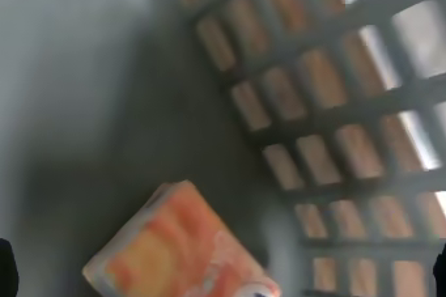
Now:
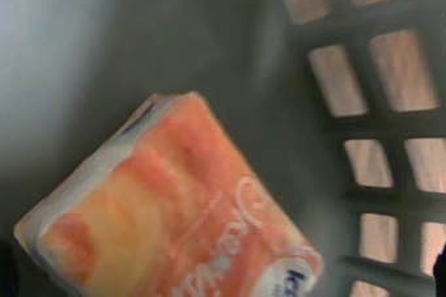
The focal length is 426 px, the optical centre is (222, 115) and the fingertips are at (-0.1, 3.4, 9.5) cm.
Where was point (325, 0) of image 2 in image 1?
[267, 117]
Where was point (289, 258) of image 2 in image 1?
[254, 284]
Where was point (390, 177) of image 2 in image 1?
[325, 230]
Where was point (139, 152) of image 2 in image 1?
[155, 217]
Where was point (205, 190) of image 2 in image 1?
[195, 239]
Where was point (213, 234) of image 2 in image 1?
[201, 267]
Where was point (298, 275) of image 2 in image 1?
out of view
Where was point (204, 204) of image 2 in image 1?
[195, 248]
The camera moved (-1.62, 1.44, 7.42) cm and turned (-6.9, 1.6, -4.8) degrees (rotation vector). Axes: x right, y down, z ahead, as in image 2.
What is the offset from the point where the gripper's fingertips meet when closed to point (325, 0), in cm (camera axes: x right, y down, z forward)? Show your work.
In image 1: (267, 117)
Lens distortion: small
Corrected for the turn = (267, 117) rotated by (6.9, -1.6, 4.8) degrees = (257, 69)
Shift in y = 69 − 0 = 69 px
Pixels from centre = 69 − 115 = -46 px
Depth = (focal length × move down − pixels from centre × move ahead) ÷ shift = (426 × 1.44 − (-46) × 7.42) ÷ 69 = (613.44 − (-341.32)) ÷ 69 = 954.76 ÷ 69 = 13.8 cm
Right of the camera = (x − centre x) × depth ÷ focal length = (325 − 222) × 13.8 ÷ 426 = 3.3 cm
Down from the camera = (y − centre y) × depth ÷ focal length = (0 − 115) × 13.8 ÷ 426 = -3.7 cm
Offset = (right, down, depth) − fingertips = (3.3, -3.7, 13.8) − (-0.1, 3.4, 9.5) = (3.4, -7.1, 4.3) cm
Between the fingers? no
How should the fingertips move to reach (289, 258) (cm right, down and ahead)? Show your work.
In image 1: (254, 284)
Lens distortion: small
Corrected for the turn = (254, 284) rotated by (6.9, -1.6, 4.8) degrees = (229, 228)
Shift in x = 229 − 289 = -60 px
Pixels from centre = 229 − 222 = 7 px
Depth = (focal length × move right − pixels from centre × move ahead) ÷ shift = (426 × (-1.62) − 7 × 7.42) ÷ (-60) = (-690.12 − 51.94) ÷ (-60) = -742.06 ÷ (-60) = 12.4 cm
Right of the camera = (x − centre x) × depth ÷ focal length = (289 − 222) × 12.4 ÷ 426 = 2.0 cm
Down from the camera = (y − centre y) × depth ÷ focal length = (258 − 115) × 12.4 ÷ 426 = 4.2 cm
Offset = (right, down, depth) − fingertips = (2.0, 4.2, 12.4) − (-0.1, 3.4, 9.5) = (2.1, 0.8, 2.9) cm
Between the fingers? no
